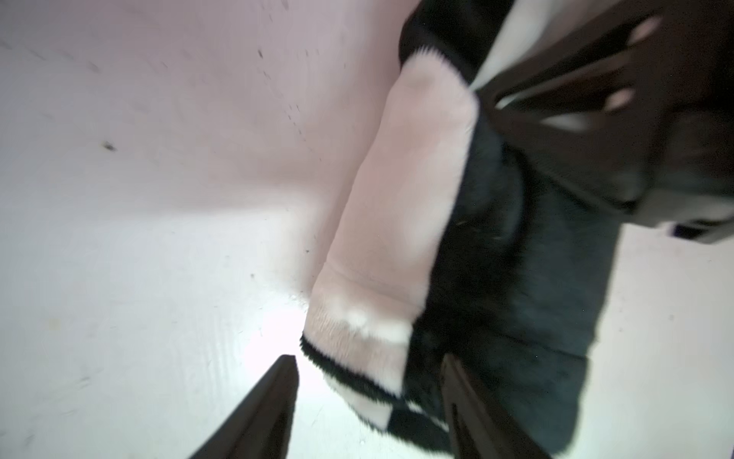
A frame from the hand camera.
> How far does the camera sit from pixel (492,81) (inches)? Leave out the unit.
5.0
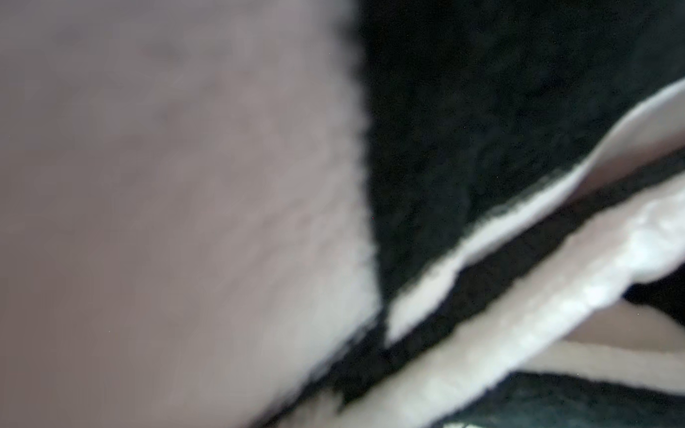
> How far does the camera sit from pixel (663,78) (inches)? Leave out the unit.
2.2
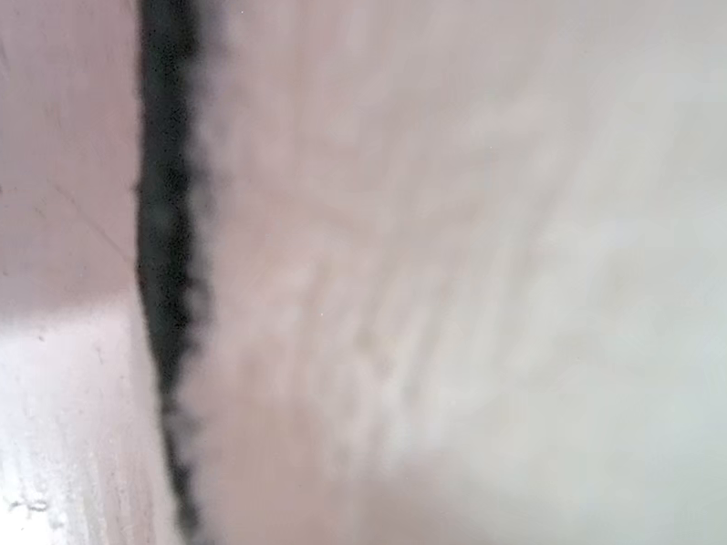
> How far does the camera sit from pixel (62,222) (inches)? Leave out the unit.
4.8
